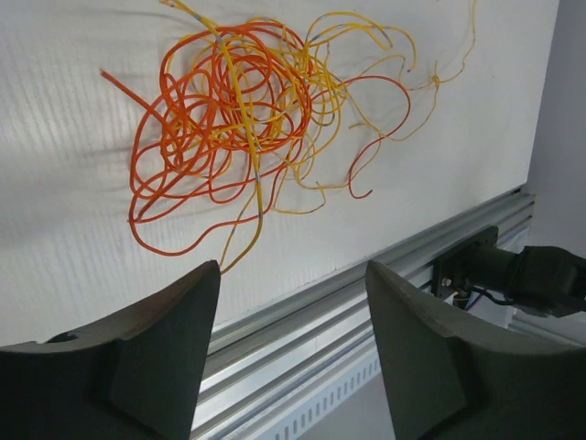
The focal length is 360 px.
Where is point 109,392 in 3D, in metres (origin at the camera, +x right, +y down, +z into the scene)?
(-0.033, 0.030, 0.063)

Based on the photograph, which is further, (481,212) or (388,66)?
(481,212)

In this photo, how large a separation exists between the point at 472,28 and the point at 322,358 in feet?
1.335

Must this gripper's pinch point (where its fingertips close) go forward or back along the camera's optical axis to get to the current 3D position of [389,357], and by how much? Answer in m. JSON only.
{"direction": "back", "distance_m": 0.038}

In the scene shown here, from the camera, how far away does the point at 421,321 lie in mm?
84

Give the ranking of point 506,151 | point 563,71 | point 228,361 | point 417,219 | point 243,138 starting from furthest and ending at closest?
point 563,71 > point 506,151 > point 417,219 > point 228,361 > point 243,138

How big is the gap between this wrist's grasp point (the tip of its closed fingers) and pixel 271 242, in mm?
131

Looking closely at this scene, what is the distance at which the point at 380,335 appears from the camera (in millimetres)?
124

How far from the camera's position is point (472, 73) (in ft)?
1.434

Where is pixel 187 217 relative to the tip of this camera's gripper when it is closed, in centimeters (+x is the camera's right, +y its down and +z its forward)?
(-6.6, -2.2, 7.7)

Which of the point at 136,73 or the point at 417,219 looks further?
the point at 417,219

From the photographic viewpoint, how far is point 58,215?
0.179m

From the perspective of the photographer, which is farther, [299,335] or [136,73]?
[299,335]

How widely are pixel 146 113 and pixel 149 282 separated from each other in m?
0.100

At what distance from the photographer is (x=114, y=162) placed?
0.191m

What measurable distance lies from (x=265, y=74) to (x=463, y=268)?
0.418 metres

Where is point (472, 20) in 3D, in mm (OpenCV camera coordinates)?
(204, -236, 409)

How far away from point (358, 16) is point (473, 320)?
0.277 metres

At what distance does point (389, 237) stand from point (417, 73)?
0.559 feet

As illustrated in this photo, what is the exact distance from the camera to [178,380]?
9.8cm

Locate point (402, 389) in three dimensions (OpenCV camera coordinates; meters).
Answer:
(0.030, 0.045, 0.099)

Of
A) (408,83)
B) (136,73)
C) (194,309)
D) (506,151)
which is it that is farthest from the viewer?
(506,151)

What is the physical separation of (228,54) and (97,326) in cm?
18.0

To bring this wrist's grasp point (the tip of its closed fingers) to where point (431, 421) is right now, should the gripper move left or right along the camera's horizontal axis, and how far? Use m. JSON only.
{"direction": "right", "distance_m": 0.032}

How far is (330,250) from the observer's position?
0.330 metres

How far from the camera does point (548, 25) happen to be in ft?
1.885

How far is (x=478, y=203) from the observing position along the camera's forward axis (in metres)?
0.540
